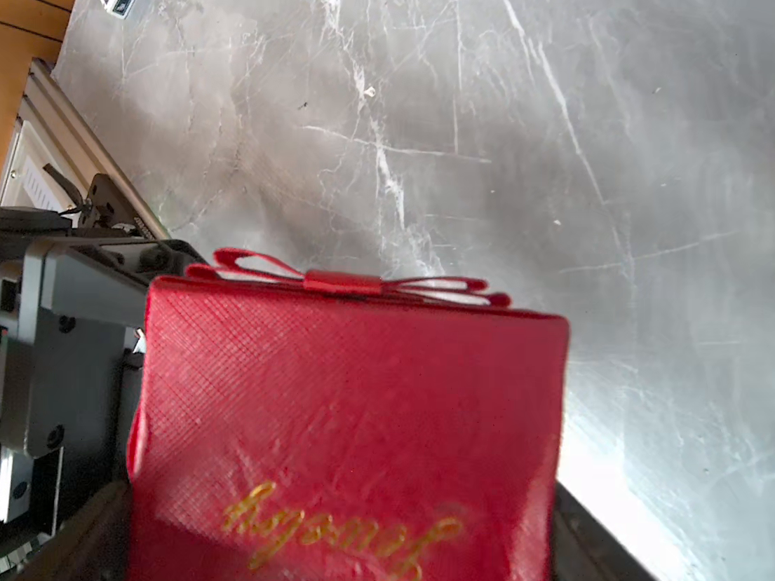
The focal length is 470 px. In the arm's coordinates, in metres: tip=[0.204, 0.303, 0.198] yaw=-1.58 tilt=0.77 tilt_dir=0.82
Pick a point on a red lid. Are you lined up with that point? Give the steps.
Red lid: pixel (344, 410)
Going straight down, the gripper lands at: (334, 506)
Gap right in the image ≈ 0.007 m
Gap up in the image ≈ 0.021 m
Image right, in the arm's axes = (cos(yaw), sin(yaw)) = (cos(-1.58), sin(-1.58)) = (-0.009, -1.000)
Image up, in the arm's axes = (-sin(yaw), cos(yaw)) = (1.000, -0.009)
Move = gap right * image right + gap up * image up = 0.007 * (-0.009, -1.000) + 0.021 * (1.000, -0.009) = (0.021, -0.007) m
Target = tip + move = (0.204, 0.303) + (0.021, -0.007) = (0.225, 0.296) m
Distance to move = sqrt(0.021^2 + (-0.007)^2) = 0.022 m
Lined up (within 0.02 m)? 0.022 >= 0.02, so no
